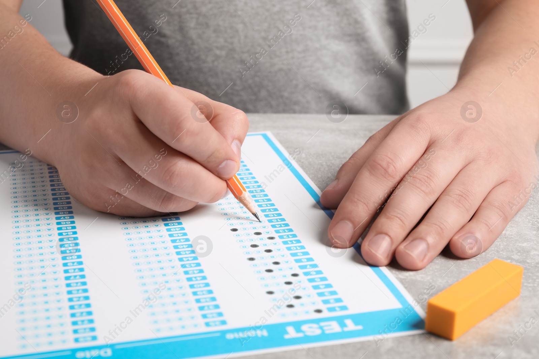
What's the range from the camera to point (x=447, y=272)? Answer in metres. 0.332 m.
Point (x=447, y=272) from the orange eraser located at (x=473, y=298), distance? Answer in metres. 0.039 m.
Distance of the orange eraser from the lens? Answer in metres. 0.293 m.
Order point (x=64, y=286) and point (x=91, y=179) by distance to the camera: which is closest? Point (x=64, y=286).
